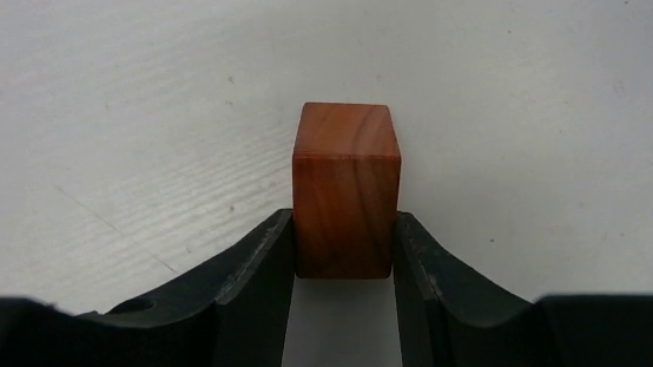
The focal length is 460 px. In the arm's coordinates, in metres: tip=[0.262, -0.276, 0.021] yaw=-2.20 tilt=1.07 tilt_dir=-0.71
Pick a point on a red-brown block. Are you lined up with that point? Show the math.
Red-brown block: pixel (347, 155)
Going straight down, the gripper lands at: (345, 221)
Error right in the image ≈ -0.002 m
Error up in the image ≈ 0.017 m
Image right, in the arm's axes = (cos(yaw), sin(yaw)) = (cos(-2.20), sin(-2.20)) = (-0.589, -0.808)
Image up, in the arm's axes = (-sin(yaw), cos(yaw)) = (0.808, -0.589)
Move = error right · image right + error up · image up = -0.002 · (-0.589, -0.808) + 0.017 · (0.808, -0.589) = (0.015, -0.008) m
Target = tip + move = (0.262, -0.276) + (0.015, -0.008) = (0.277, -0.284) m
Distance to move = √(0.015² + (-0.008)²) = 0.017 m
Lined up (within 0.02 m)? 0.017 < 0.02, so yes
